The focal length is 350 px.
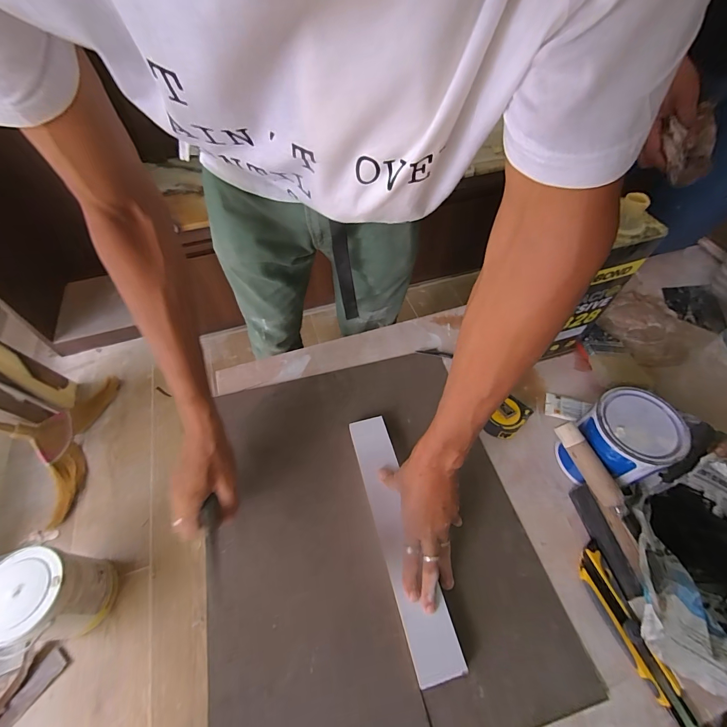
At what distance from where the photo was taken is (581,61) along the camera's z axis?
14.9cm

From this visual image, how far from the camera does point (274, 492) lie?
1.656 ft

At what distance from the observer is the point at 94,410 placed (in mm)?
1178

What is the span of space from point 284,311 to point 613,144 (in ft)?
1.922

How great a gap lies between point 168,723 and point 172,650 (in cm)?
12.7

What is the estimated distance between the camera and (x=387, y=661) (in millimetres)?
392

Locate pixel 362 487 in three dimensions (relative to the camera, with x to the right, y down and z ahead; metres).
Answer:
(-0.002, 0.176, 0.503)

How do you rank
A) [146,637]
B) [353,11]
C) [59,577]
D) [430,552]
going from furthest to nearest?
[146,637] → [59,577] → [430,552] → [353,11]

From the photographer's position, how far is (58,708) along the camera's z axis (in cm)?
78.5

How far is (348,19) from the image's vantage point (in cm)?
15.5

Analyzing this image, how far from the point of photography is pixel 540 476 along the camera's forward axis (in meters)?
0.514

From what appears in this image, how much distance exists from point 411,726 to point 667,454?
16.12 inches

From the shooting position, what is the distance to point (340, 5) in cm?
15.0

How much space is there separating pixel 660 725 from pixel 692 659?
88 millimetres

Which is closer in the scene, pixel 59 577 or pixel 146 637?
pixel 59 577

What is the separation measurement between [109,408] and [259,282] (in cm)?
94.3

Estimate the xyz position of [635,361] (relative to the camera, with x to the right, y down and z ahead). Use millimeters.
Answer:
(445, -3, 580)

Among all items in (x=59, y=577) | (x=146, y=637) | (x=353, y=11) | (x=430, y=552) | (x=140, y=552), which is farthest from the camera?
(x=140, y=552)

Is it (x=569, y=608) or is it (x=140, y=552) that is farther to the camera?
(x=140, y=552)

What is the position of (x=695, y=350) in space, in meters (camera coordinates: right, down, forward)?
(0.573, -0.022, 0.611)

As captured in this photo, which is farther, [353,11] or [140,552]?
[140,552]

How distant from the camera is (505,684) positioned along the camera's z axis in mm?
388

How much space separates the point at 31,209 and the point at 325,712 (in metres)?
1.720
